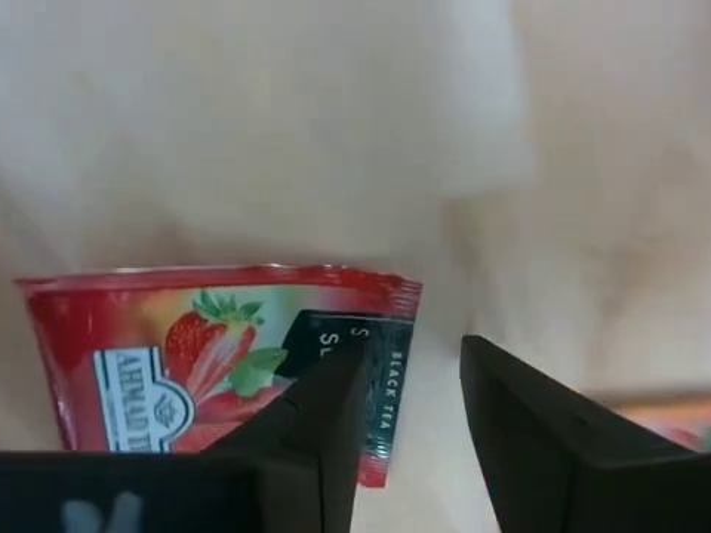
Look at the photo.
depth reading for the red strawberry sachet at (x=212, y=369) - 95 millimeters
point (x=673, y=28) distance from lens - 76 millimeters
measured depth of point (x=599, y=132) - 84 millimeters
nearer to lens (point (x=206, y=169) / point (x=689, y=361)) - Point (x=206, y=169)
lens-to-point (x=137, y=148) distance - 84 millimeters
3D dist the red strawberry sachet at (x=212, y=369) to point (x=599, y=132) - 84 millimeters
